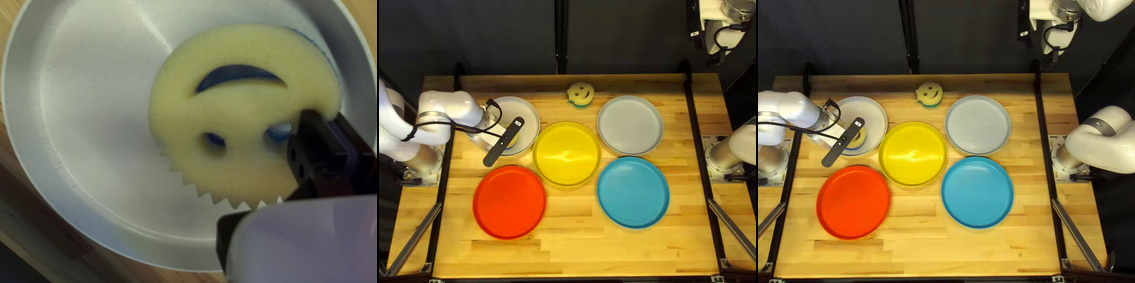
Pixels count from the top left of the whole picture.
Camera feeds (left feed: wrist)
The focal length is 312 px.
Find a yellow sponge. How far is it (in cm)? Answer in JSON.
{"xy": [241, 108], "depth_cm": 15.5}
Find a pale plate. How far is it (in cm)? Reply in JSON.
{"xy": [82, 116], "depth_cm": 23.6}
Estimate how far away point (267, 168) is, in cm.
16.8
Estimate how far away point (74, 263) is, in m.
0.323
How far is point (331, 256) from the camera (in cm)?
6.5
